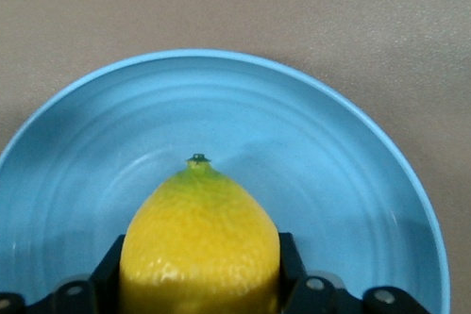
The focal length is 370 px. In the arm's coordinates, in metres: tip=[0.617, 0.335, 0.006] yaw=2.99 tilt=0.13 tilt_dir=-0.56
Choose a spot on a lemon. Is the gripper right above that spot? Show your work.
Lemon: pixel (201, 254)
Going straight down, the gripper lands at: (205, 247)
Error right in the picture ≈ 0.008 m
Error up in the picture ≈ 0.020 m
Picture right, in the arm's axes = (cos(yaw), sin(yaw)) = (cos(2.99), sin(2.99)) = (-0.989, 0.151)
Picture up, in the arm's axes = (-sin(yaw), cos(yaw)) = (-0.151, -0.989)
Move = error right · picture right + error up · picture up = 0.008 · (-0.989, 0.151) + 0.020 · (-0.151, -0.989) = (-0.011, -0.019) m
Target = tip + move = (0.617, 0.335) + (-0.011, -0.019) = (0.606, 0.316) m
Distance to move = √((-0.011)² + (-0.019)²) = 0.022 m
Lined up (within 0.02 m)? 0.022 ≥ 0.02, so no
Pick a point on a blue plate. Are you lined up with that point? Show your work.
Blue plate: pixel (69, 183)
Going straight down, the gripper lands at: (205, 247)
Error right in the picture ≈ -0.062 m
Error up in the picture ≈ 0.029 m
Picture right, in the arm's axes = (cos(yaw), sin(yaw)) = (cos(2.99), sin(2.99)) = (-0.989, 0.151)
Picture up, in the arm's axes = (-sin(yaw), cos(yaw)) = (-0.151, -0.989)
Move = error right · picture right + error up · picture up = -0.062 · (-0.989, 0.151) + 0.029 · (-0.151, -0.989) = (0.057, -0.038) m
Target = tip + move = (0.617, 0.335) + (0.057, -0.038) = (0.674, 0.297) m
Distance to move = √(0.057² + (-0.038)²) = 0.069 m
Lined up (within 0.02 m)? 0.069 ≥ 0.02, so no
